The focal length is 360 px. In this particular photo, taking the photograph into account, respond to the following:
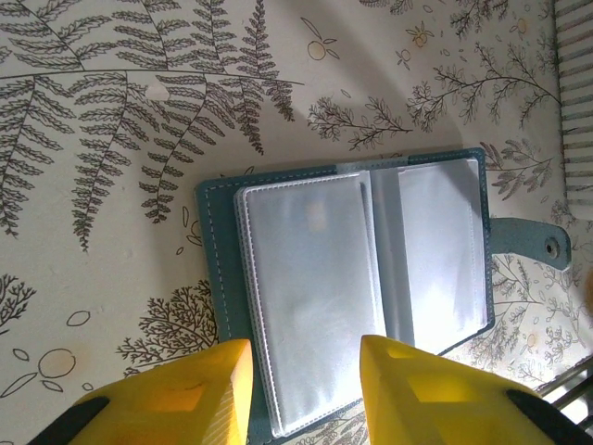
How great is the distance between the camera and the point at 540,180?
0.781 ft

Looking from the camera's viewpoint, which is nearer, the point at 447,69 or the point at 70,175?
the point at 70,175

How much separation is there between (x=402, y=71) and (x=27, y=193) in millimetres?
159

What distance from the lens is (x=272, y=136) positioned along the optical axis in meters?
0.139

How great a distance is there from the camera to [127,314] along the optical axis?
11.5 cm

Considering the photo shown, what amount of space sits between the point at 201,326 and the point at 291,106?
0.296ft

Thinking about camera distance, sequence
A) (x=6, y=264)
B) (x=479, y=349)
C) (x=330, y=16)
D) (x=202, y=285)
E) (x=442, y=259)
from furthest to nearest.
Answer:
(x=479, y=349), (x=442, y=259), (x=330, y=16), (x=202, y=285), (x=6, y=264)

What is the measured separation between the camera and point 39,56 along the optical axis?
102 millimetres

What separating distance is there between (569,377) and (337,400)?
22.6cm

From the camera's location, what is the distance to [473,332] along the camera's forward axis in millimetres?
194

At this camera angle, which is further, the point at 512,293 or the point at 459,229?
the point at 512,293

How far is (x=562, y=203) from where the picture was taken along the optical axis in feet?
0.833

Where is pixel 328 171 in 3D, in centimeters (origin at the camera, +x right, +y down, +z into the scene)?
(1.2, -2.1, 14.5)

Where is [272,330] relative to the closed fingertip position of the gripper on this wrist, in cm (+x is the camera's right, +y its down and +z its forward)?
(-1.1, 0.4, 3.7)

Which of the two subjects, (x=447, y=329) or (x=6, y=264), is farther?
(x=447, y=329)

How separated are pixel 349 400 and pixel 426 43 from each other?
17.3 cm

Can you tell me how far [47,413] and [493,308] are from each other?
0.210 m

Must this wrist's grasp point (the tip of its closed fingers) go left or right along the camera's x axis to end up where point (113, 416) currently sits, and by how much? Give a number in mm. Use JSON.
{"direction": "left", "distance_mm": 33}

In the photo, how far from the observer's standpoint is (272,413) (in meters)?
0.131

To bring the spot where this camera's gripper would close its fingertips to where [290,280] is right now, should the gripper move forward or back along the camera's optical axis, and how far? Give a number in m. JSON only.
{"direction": "forward", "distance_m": 0.039}

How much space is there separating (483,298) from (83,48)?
0.691 ft

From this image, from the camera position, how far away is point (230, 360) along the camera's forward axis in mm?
78

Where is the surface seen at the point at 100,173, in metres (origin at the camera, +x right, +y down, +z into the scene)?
(-0.061, -0.015, 0.110)

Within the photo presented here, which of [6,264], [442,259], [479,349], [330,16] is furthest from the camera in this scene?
[479,349]

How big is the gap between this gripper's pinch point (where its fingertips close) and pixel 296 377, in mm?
48

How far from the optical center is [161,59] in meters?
0.119

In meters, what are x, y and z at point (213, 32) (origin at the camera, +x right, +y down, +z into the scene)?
(-0.030, -0.067, 0.127)
